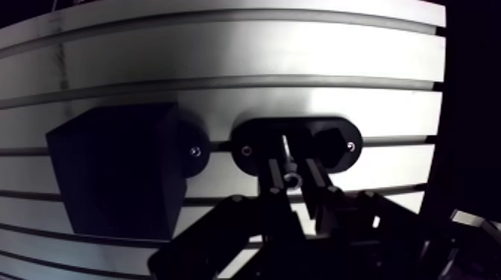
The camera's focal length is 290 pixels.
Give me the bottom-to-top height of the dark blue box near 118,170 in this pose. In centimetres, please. Approximately 7.1 cm
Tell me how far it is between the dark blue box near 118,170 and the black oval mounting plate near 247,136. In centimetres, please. Approximately 9.8 cm
